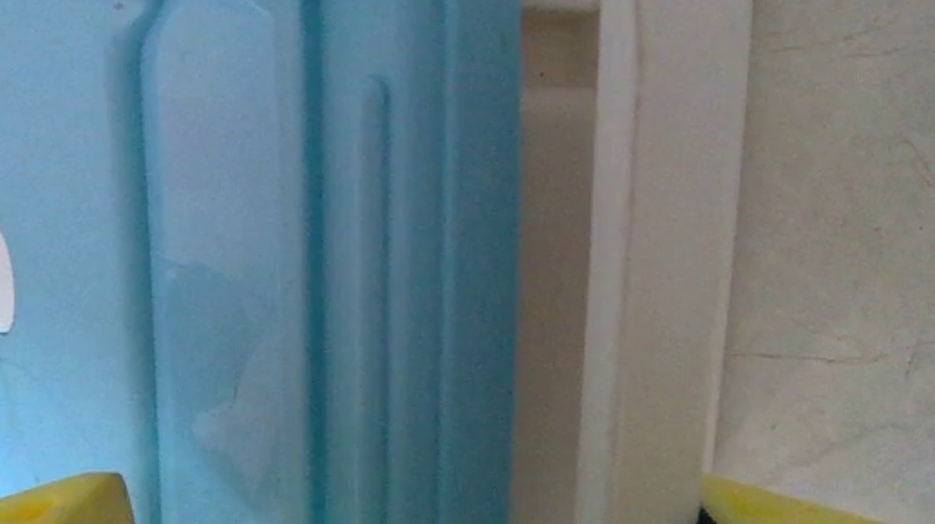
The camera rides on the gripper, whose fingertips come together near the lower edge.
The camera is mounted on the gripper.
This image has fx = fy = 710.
> Tell me whether the white side latch @ [653, 313] is left or right of the end effector.
right
